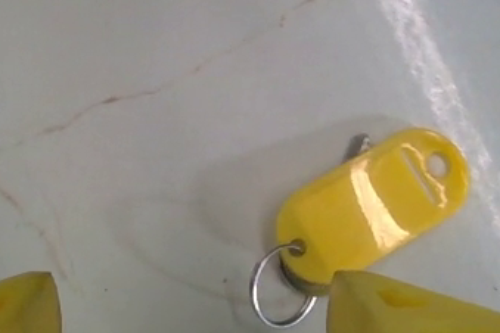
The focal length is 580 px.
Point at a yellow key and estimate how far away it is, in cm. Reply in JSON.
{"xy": [393, 192], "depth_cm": 13.1}
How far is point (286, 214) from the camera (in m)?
0.132
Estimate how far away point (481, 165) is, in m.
0.137
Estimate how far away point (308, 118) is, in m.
0.142
